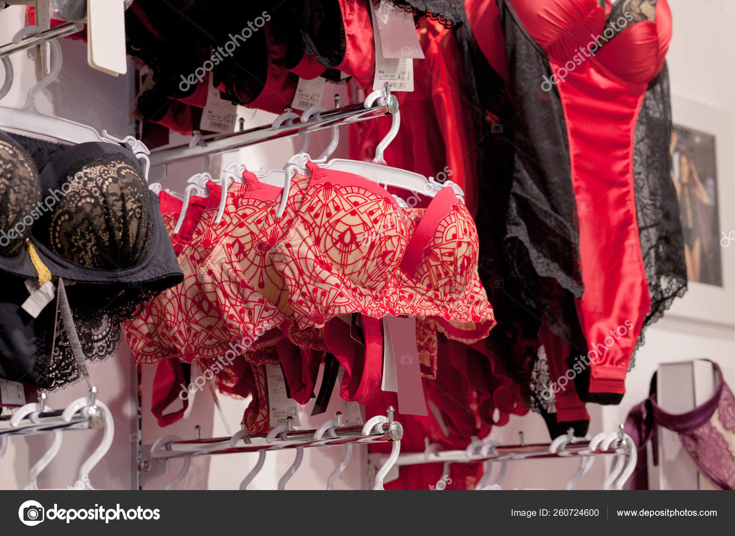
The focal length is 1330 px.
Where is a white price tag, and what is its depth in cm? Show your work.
Pixel: (388, 362)
Edge pixels: (384, 318), (390, 390)
Apparent size = √((390 - 384)² + (390 - 318)²) = 72 px
Real size ≈ 9.3 cm
Depth = focal length × real size / apparent size = 1330 × 9.3 / 72 = 171.8 cm
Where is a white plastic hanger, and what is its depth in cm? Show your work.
Pixel: (371, 167)
Edge pixels: (287, 165), (458, 185)
Apparent size = √((458 - 287)² + (185 - 165)²) = 172 px
Real size ≈ 22.6 cm
Depth = focal length × real size / apparent size = 1330 × 22.6 / 172 = 174.8 cm
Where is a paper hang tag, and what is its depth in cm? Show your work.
Pixel: (406, 364)
Edge pixels: (398, 317), (415, 414)
Apparent size = √((415 - 398)² + (414 - 317)²) = 98 px
Real size ≈ 12.6 cm
Depth = focal length × real size / apparent size = 1330 × 12.6 / 98 = 171.0 cm
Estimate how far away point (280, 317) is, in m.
1.623
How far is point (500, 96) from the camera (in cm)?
200.7
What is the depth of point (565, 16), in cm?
194.8
